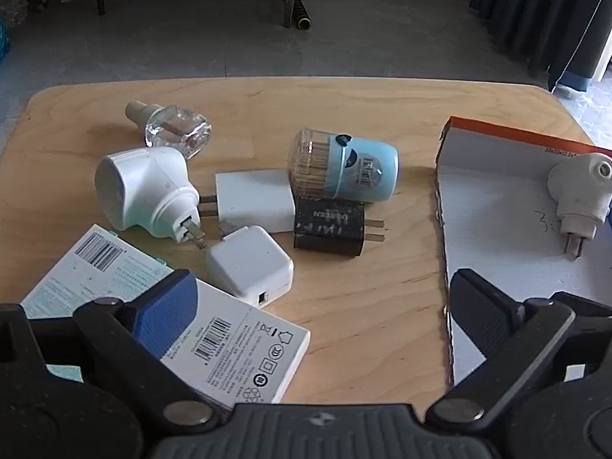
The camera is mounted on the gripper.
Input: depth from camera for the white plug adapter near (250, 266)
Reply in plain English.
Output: About 0.252 m.
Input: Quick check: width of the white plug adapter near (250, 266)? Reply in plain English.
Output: Roughly 0.042 m.
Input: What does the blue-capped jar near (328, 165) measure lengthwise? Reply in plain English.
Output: It measures roughly 0.073 m.
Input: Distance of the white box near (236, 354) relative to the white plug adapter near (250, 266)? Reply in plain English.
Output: Approximately 0.054 m.
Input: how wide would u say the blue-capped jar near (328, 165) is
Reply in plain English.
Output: Something like 0.043 m.
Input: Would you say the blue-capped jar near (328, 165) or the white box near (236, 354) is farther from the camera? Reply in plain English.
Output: The blue-capped jar is the farther one.
